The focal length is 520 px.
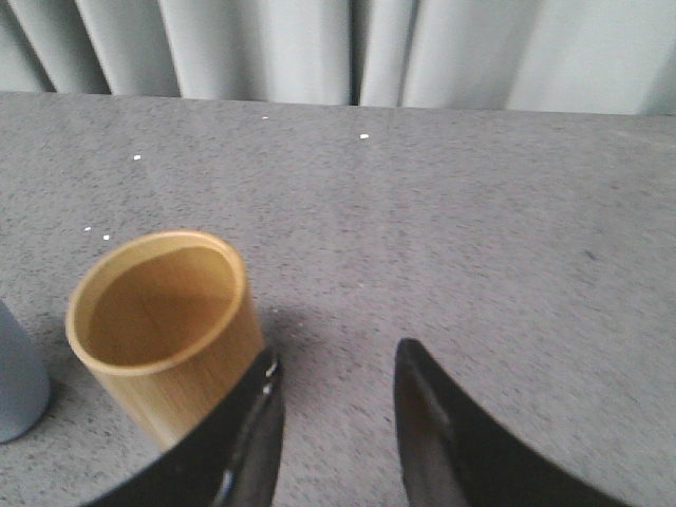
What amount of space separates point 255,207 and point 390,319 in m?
0.16

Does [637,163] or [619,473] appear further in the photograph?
[637,163]

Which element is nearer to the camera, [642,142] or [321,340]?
[321,340]

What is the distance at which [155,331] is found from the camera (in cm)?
29.5

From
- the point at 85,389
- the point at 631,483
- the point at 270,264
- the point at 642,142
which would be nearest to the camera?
the point at 631,483

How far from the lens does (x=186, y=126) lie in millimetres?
536

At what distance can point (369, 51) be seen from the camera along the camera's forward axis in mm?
512

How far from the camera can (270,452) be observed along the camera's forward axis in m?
0.09

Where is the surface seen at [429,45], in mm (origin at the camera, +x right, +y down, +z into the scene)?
(90, -185, 494)

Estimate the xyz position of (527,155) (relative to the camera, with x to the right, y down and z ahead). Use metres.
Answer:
(0.180, -0.080, 0.489)

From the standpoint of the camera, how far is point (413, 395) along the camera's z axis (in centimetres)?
9.0

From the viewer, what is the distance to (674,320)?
0.37 m

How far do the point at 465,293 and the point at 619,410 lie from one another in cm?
12.1

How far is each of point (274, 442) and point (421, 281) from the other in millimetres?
314

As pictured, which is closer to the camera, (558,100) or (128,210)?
(128,210)

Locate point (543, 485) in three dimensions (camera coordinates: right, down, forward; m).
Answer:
(0.025, 0.029, 0.062)

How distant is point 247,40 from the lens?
554mm

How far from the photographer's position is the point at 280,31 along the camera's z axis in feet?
1.69

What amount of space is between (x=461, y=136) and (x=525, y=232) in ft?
0.43

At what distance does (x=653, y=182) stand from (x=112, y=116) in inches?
20.73

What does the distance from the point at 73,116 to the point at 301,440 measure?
16.88 inches

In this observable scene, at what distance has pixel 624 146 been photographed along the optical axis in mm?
492

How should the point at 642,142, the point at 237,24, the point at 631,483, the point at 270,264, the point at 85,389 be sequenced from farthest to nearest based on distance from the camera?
the point at 237,24
the point at 642,142
the point at 270,264
the point at 85,389
the point at 631,483
